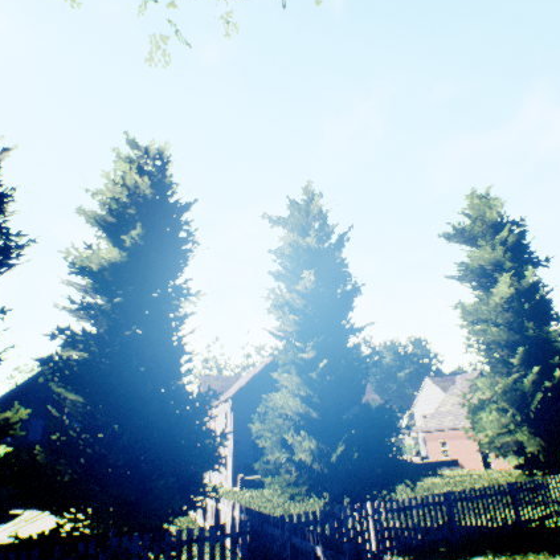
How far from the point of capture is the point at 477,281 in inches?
774

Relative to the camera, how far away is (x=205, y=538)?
9144 millimetres

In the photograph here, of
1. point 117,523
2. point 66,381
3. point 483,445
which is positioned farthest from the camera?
point 483,445

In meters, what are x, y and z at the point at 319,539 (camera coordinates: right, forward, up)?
(0.65, 6.95, -4.18)

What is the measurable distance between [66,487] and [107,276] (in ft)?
16.4

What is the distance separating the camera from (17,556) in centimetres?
910

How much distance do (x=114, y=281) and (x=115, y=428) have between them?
3.76 metres

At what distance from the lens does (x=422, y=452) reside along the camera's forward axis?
6561 cm

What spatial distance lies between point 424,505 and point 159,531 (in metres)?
6.77

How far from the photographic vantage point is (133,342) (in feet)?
35.7

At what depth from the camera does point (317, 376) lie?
14.2 metres

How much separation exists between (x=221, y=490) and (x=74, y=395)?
83.9 feet

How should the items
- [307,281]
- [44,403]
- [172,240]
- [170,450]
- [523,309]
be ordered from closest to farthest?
[170,450] → [172,240] → [307,281] → [523,309] → [44,403]

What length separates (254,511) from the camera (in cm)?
1021

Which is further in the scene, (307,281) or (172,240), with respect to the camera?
(307,281)

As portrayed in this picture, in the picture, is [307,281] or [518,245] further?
[518,245]

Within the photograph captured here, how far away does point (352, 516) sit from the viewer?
10441 millimetres

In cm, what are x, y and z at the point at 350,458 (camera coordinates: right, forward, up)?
(203, 1228, -513)

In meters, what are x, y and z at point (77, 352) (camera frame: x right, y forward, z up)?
(-5.50, 11.73, -1.98)

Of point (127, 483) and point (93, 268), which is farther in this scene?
point (93, 268)

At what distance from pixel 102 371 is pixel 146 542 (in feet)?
13.0

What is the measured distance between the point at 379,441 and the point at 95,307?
9.24m

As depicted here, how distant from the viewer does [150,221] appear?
1305cm
